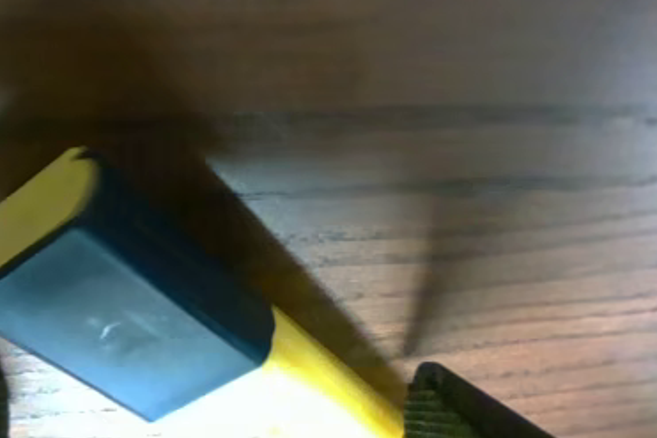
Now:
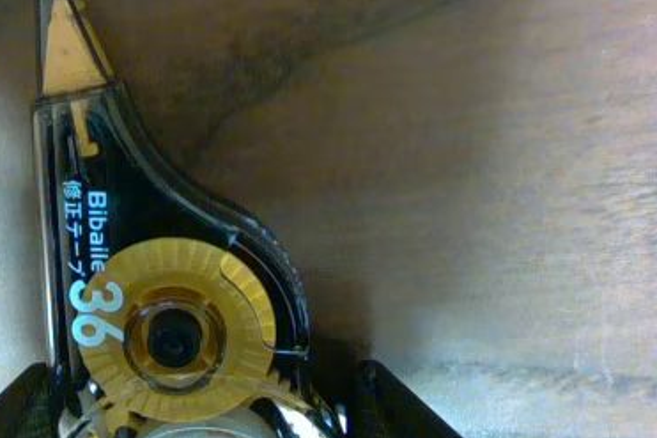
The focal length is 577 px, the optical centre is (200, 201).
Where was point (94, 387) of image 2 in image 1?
moved
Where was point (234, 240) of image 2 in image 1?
moved
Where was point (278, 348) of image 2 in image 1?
moved
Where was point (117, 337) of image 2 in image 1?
out of view
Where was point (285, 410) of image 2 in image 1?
out of view
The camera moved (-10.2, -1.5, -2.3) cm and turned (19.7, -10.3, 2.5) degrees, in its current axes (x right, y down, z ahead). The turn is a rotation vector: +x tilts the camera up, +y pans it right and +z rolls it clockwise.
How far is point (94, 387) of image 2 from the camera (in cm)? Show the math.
In image 1: it moved, so can't triangulate
Depth by eye ~ 8.1 cm
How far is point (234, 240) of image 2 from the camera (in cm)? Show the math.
In image 1: it moved, so can't triangulate
Depth by eye ~ 8.0 cm
